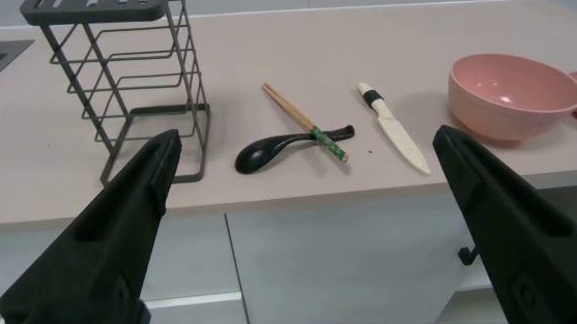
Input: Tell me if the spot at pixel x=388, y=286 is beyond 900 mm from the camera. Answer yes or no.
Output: No.
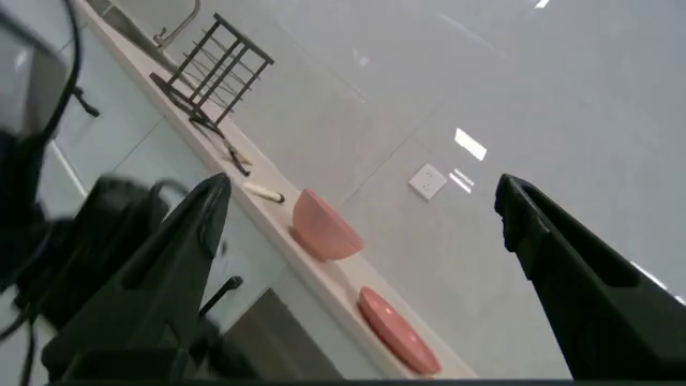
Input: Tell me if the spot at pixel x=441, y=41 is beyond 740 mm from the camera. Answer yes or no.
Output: Yes.
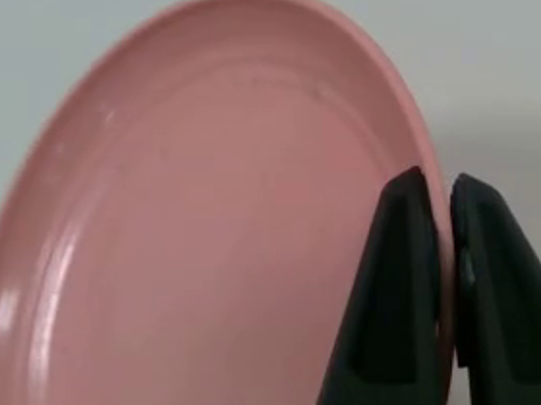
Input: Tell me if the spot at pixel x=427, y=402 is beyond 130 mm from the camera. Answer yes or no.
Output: No.
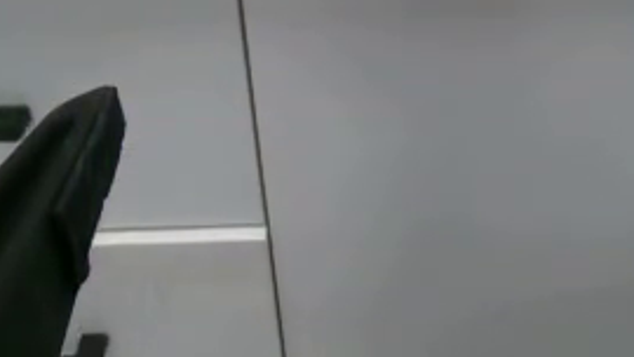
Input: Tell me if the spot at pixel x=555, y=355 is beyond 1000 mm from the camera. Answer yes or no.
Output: No.
